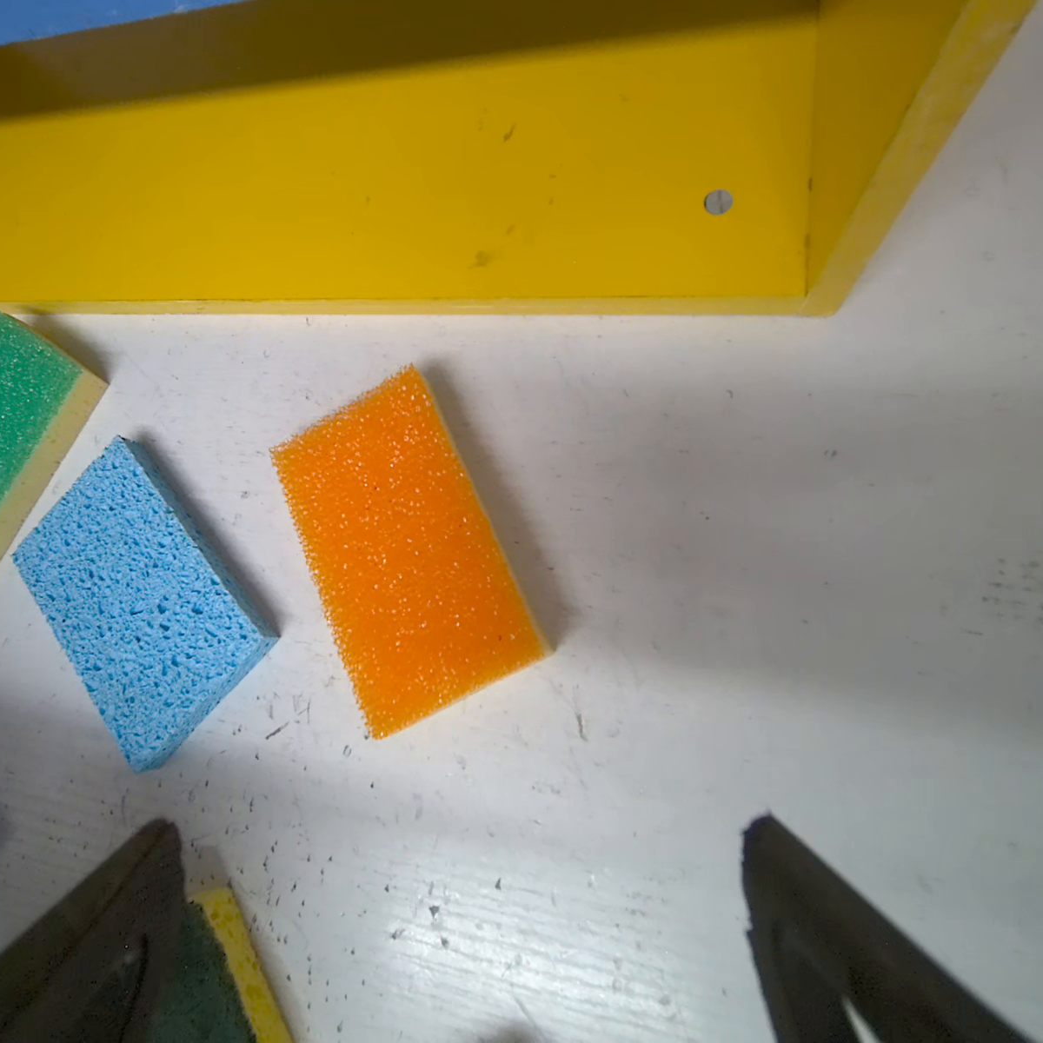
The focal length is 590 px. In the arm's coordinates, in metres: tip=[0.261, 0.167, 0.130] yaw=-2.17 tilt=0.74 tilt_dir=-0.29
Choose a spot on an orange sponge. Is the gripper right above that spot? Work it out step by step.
Orange sponge: at (408, 550)
Going straight down, the gripper lands at: (551, 744)
Offset right in the image ≈ -0.048 m
Offset up in the image ≈ 0.064 m
Image right, in the arm's axes = (cos(yaw), sin(yaw)) = (cos(-2.17), sin(-2.17)) = (-0.564, -0.826)
Image up, in the arm's axes = (-sin(yaw), cos(yaw)) = (0.826, -0.564)
Move = offset right × image right + offset up × image up = -0.048 × (-0.564, -0.826) + 0.064 × (0.826, -0.564) = (0.080, 0.004) m
Target = tip + move = (0.261, 0.167) + (0.080, 0.004) = (0.341, 0.171) m
Distance to move = √(0.080² + 0.004²) = 0.080 m
Lined up (within 0.02 m)? 0.080 ≥ 0.02, so no
